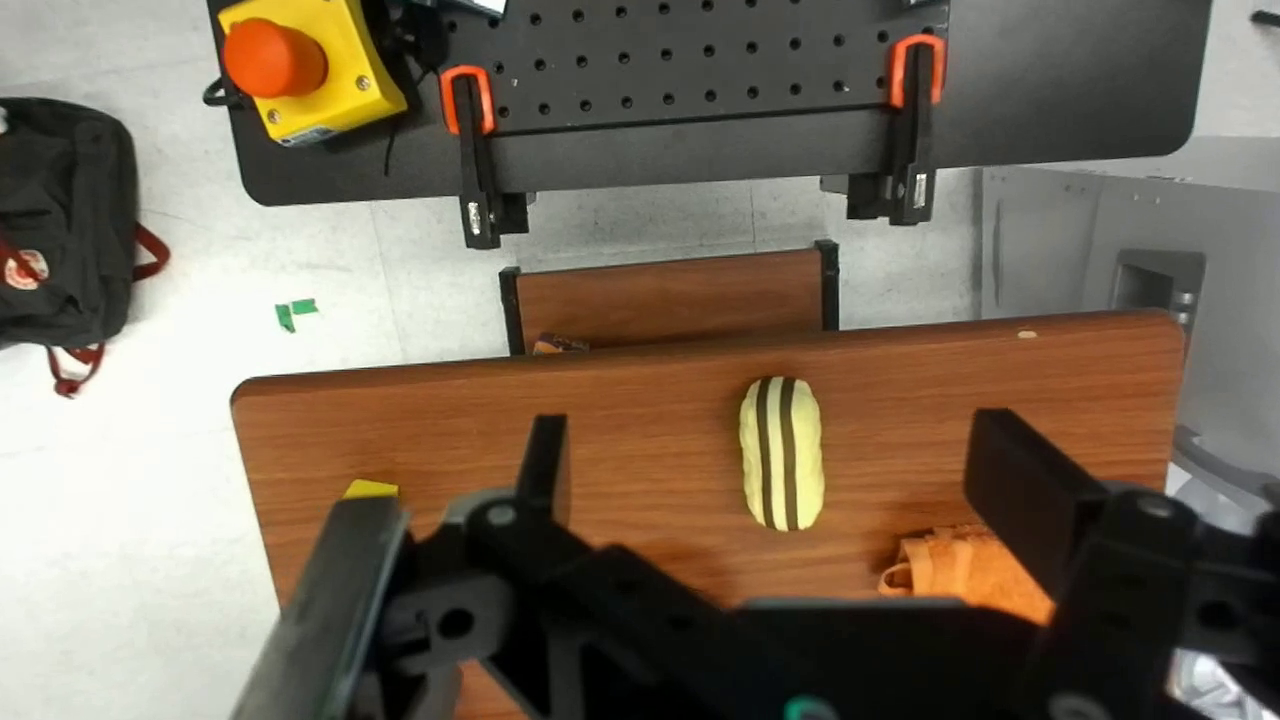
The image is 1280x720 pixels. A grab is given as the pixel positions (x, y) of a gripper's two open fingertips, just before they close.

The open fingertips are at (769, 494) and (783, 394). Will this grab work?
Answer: No

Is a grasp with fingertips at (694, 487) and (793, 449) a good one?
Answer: No

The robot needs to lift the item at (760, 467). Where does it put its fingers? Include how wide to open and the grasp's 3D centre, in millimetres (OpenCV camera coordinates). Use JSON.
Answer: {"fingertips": [[723, 449], [829, 440]], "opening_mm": 68, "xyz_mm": [85, 52, 466]}

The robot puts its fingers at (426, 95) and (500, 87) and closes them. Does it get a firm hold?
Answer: No

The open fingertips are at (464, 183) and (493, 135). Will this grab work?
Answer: No

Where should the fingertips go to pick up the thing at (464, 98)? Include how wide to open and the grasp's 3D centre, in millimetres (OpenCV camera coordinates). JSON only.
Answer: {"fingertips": [[450, 160], [507, 158]], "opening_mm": 37, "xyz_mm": [-104, -130, 469]}

